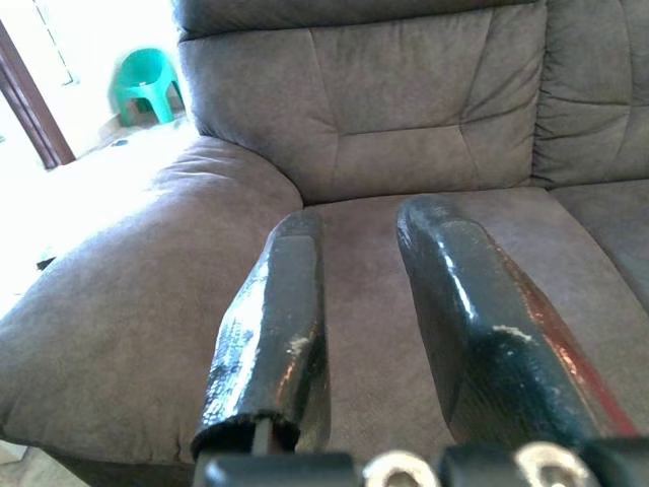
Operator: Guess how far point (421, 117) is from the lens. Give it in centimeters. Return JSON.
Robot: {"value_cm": 74.7}
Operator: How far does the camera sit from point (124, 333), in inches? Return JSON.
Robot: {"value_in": 15.9}
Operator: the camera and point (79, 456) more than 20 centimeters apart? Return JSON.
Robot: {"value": true}
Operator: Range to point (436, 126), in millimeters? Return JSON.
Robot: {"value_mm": 752}
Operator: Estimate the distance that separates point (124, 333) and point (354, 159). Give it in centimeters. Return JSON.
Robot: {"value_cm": 50.8}
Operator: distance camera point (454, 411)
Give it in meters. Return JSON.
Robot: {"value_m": 0.080}
